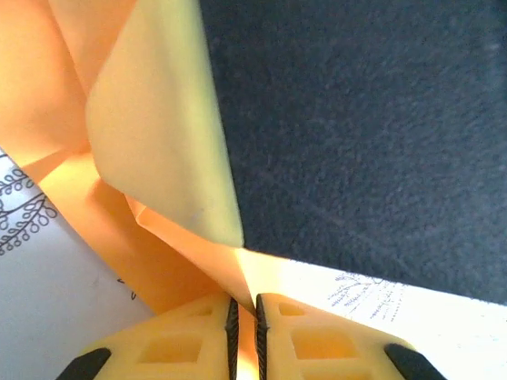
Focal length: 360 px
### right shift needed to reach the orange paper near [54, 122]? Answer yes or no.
no

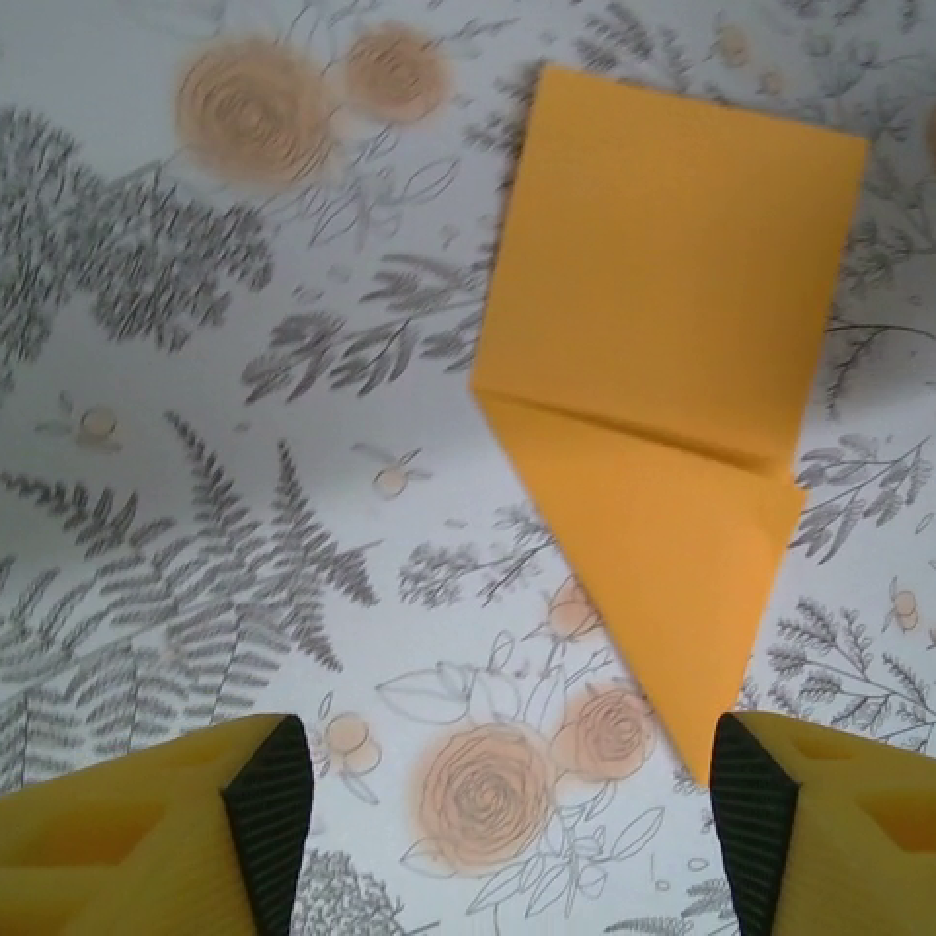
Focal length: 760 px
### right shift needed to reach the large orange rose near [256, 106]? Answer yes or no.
no

